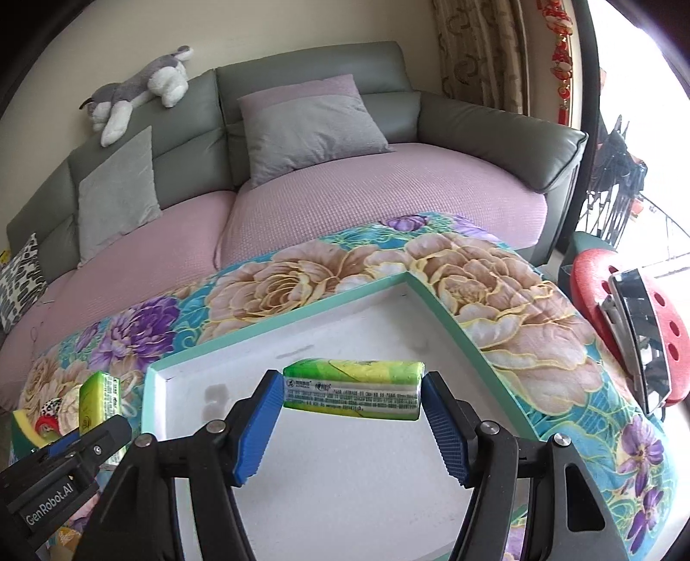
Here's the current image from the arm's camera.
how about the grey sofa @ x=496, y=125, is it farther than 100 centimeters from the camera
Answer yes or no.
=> No
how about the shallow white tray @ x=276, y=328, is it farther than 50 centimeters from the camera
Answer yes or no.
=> No
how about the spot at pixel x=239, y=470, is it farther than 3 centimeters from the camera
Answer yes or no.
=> Yes
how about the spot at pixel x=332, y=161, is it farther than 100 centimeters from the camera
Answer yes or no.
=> No
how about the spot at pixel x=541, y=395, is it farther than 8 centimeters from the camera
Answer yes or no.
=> Yes
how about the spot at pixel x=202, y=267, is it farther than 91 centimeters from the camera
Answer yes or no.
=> No
